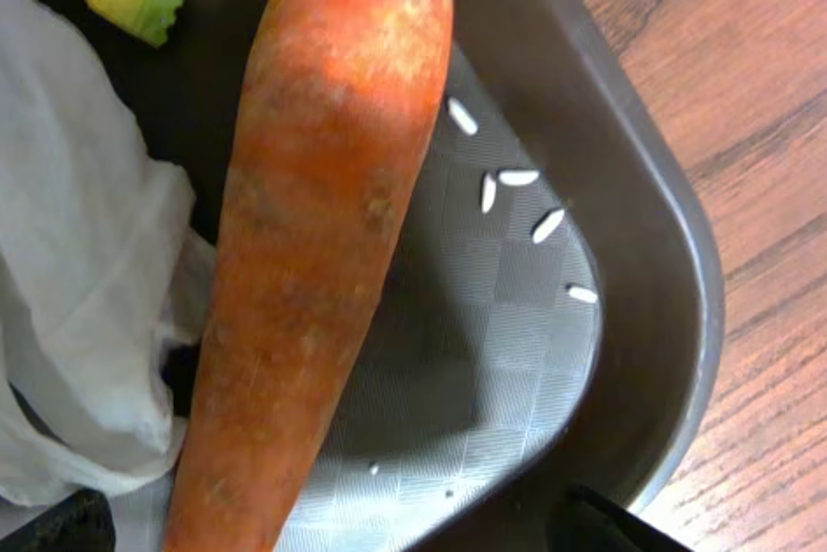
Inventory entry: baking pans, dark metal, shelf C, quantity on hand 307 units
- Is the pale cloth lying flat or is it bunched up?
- The pale cloth is crumpled and bunched up.
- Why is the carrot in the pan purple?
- It isn't purple; it's orange.
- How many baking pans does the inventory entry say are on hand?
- The entry lists 307 units on hand.
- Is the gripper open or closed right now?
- The gripper looks open, with its dark tips far apart at the bottom edge.
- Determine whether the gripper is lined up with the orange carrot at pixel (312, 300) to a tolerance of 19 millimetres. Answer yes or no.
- no
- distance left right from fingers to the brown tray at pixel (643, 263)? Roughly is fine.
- right 58 millimetres
